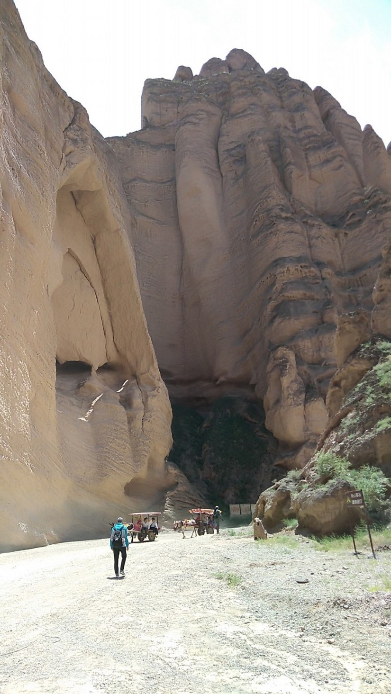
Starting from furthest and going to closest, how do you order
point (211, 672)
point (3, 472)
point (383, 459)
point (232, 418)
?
point (232, 418) > point (3, 472) > point (383, 459) > point (211, 672)

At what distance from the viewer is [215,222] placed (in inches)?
1474

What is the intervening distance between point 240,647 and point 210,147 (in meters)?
41.0

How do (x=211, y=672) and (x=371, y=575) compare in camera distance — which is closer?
(x=211, y=672)

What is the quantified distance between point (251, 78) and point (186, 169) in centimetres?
1156

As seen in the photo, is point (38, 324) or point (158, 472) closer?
point (38, 324)

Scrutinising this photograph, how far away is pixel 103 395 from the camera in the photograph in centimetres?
2105

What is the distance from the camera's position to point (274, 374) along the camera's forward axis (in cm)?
2797

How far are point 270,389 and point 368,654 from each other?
977 inches

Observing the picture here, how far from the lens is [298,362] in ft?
92.1

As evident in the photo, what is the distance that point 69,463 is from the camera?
57.8 ft

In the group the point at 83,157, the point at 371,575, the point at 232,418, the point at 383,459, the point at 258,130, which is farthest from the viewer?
the point at 258,130

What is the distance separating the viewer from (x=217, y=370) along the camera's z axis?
1307 inches

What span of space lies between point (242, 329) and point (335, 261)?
7554 millimetres

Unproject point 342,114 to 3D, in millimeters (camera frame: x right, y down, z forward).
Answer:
(12239, -19284, 42000)

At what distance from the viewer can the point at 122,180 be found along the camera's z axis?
129 ft

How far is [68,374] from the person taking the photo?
21953 millimetres

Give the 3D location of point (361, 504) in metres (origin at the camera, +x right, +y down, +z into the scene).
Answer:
(2.23, 2.12, 6.79)

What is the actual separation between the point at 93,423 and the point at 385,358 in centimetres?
1215

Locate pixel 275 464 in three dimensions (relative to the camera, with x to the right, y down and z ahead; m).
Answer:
(4.25, 6.25, 26.98)

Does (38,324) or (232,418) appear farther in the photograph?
(232,418)

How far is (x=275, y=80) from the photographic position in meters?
44.5

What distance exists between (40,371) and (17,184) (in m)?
5.93
